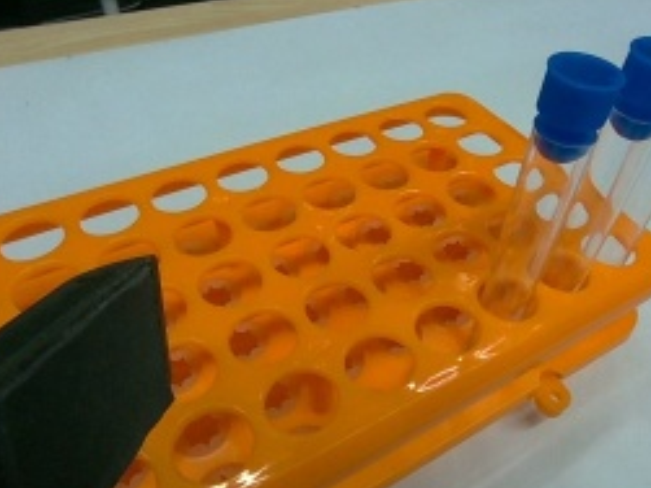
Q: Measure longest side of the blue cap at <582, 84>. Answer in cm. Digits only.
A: 2.3
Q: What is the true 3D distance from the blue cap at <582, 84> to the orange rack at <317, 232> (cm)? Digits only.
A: 9.5
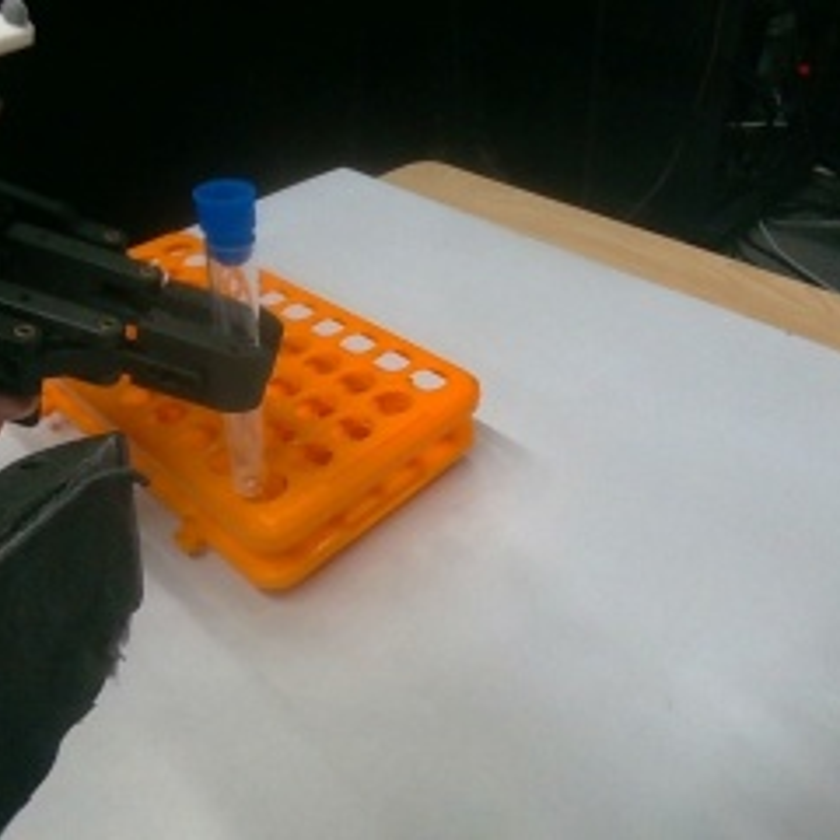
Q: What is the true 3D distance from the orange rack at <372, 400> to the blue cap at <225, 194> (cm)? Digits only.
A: 12.9
